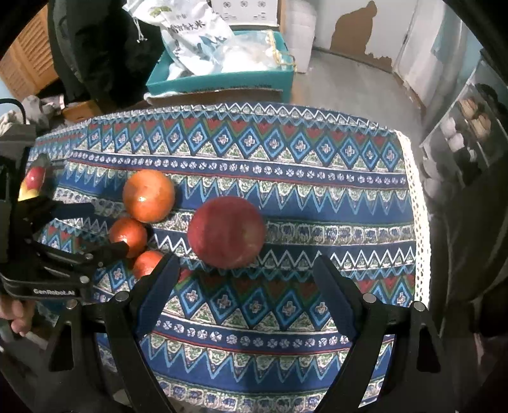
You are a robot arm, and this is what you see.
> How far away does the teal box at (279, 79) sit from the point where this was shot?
Estimated at 370 mm.
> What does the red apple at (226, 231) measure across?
The red apple at (226, 231): about 69 mm.
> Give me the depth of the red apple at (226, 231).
It's roughly 168 mm from the lens.
